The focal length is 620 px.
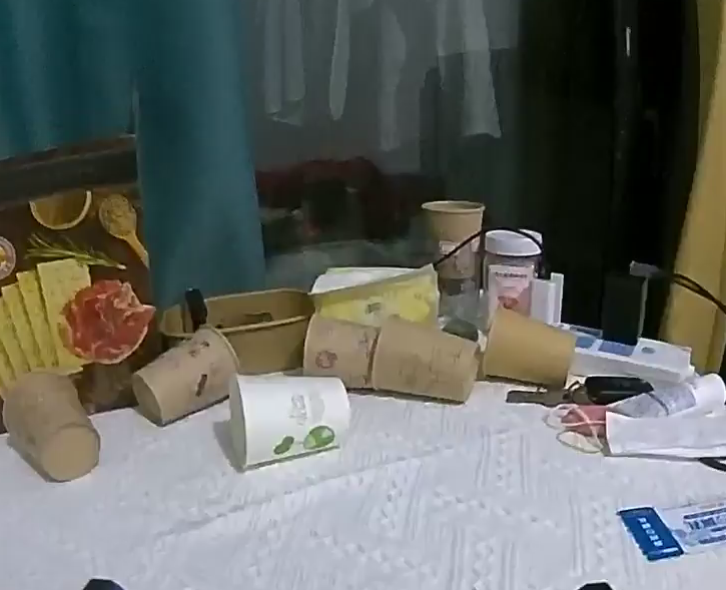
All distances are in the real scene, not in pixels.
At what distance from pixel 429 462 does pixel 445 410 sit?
0.285ft

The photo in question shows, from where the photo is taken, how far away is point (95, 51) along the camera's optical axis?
57.9 cm

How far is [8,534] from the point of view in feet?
1.206

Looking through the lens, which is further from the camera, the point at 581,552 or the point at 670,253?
the point at 670,253

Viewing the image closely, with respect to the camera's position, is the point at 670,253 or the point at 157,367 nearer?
the point at 157,367

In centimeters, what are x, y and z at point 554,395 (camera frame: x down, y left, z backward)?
(8.8, -17.7, -54.1)

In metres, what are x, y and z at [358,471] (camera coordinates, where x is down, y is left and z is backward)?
(0.130, 0.003, -0.442)

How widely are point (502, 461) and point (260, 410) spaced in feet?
0.608

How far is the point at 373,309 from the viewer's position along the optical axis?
60.3cm

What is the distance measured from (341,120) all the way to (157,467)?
860mm

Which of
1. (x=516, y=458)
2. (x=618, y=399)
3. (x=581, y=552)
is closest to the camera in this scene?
(x=581, y=552)

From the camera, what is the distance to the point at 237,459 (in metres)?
0.462

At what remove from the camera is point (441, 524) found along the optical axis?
1.239 feet

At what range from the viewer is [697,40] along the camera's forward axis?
2.857 ft

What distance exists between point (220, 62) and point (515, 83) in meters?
0.889

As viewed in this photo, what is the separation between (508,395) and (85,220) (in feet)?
1.369

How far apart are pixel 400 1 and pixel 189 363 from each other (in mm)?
1049

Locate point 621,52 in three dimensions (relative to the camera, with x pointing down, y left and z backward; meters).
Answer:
(-0.475, -0.478, -1.023)

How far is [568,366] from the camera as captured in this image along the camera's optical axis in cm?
54.2

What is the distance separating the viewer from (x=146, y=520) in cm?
38.7

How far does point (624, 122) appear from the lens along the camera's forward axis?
41.17 inches

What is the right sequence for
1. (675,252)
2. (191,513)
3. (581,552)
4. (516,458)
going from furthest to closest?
(675,252) > (516,458) > (191,513) > (581,552)

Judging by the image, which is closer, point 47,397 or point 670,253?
point 47,397
